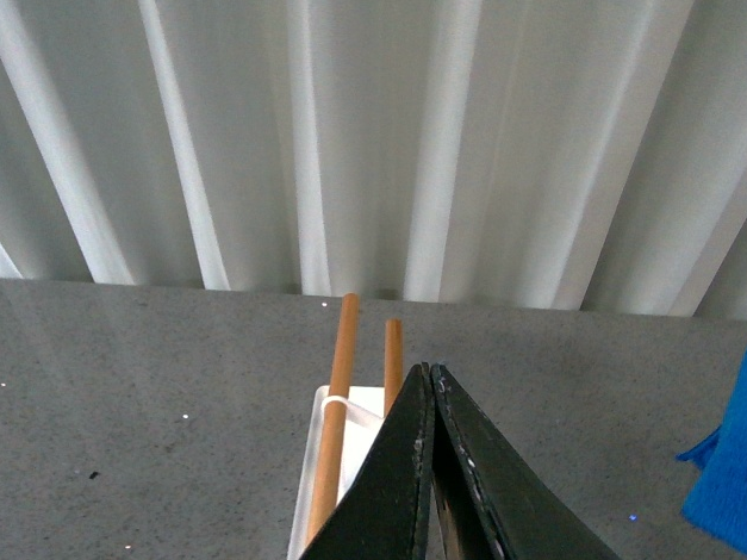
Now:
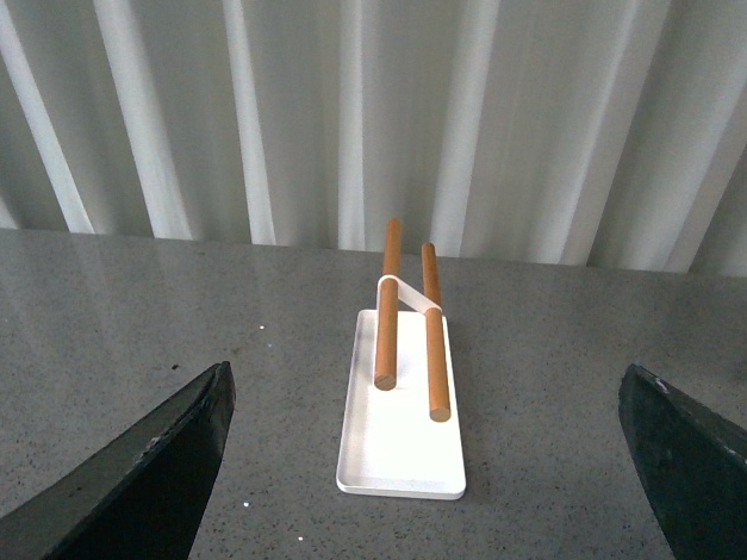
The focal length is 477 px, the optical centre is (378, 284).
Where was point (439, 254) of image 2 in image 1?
[415, 298]
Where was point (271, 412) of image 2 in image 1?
[201, 544]
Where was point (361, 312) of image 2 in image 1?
[320, 389]
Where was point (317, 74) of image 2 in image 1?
[265, 102]
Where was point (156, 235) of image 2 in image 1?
[95, 279]
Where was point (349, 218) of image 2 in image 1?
[312, 261]
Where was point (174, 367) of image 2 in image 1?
[93, 476]
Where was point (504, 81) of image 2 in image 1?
[486, 113]
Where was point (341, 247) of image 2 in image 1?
[304, 292]
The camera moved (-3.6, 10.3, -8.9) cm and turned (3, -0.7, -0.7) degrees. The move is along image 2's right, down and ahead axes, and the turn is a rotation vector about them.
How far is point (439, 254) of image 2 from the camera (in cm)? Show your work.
Match in image 1: (415, 298)
Lens distortion: small
Corrected for the turn = (415, 298) rotated by (-3, 0.7, 0.7) degrees = (421, 324)
Shift in y = 324 - 254 = 70 px
Pixels from centre = 324 - 284 = 40 px
Depth = (focal length * move down - pixels from centre * move ahead) / shift = (477 * 10.3 - 40 * (-8.9)) / 70 = (4913.1 - (-356)) / 70 = 5269.1 / 70 = 75.3 cm
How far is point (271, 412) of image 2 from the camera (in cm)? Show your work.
Match in image 1: (201, 544)
Lens distortion: small
Corrected for the turn = (201, 544) rotated by (-3, 0.7, 0.7) degrees = (199, 574)
Shift in y = 574 - 412 = 162 px
Pixels from centre = 574 - 284 = 290 px
Depth = (focal length * move down - pixels from centre * move ahead) / shift = (477 * 10.3 - 290 * (-8.9)) / 162 = (4913.1 - (-2581)) / 162 = 7494.1 / 162 = 46.3 cm
